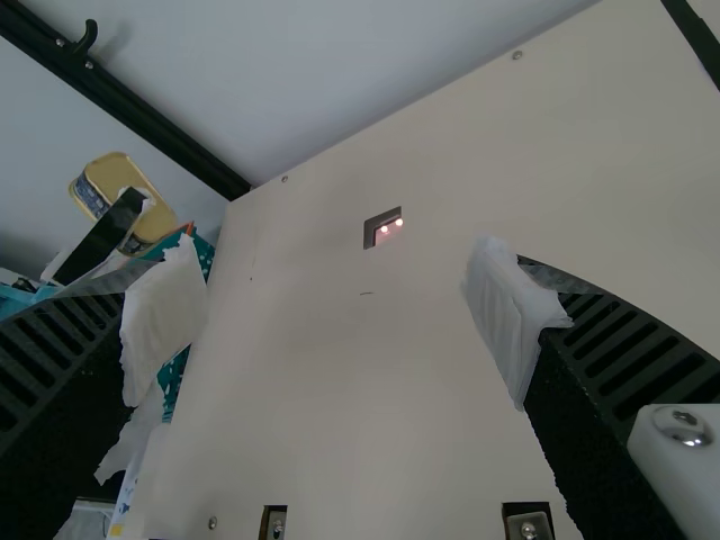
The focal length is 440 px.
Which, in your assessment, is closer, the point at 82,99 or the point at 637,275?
the point at 637,275

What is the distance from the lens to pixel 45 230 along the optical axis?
1.089 m

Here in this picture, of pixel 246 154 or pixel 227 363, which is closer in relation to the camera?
pixel 227 363

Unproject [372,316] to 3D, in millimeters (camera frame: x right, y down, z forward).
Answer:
(15, 59, 549)

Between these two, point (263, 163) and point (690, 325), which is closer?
point (690, 325)

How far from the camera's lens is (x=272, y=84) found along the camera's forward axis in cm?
73.6

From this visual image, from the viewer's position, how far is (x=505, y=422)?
15.73 inches

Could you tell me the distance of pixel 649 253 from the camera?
0.393 m

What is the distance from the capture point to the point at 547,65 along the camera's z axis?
563 millimetres

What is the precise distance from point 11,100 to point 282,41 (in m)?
0.508

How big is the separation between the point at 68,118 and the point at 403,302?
28.24 inches

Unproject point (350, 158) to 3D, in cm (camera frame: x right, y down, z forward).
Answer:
(-1.7, -18.4, 73.1)

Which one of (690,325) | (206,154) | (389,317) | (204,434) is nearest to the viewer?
(690,325)

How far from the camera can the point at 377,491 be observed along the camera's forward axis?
44.2 cm

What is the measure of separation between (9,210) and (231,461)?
886 millimetres

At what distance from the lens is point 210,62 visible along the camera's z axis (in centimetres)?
70.8

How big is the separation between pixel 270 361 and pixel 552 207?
1.367 ft

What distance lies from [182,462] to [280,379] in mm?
206

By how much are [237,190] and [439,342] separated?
1.976ft

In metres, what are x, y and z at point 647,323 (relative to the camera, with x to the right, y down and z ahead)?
(0.053, 0.010, 0.081)

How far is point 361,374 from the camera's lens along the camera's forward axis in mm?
520

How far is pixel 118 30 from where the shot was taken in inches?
26.52

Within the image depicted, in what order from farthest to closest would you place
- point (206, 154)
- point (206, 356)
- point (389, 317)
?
point (206, 154)
point (206, 356)
point (389, 317)
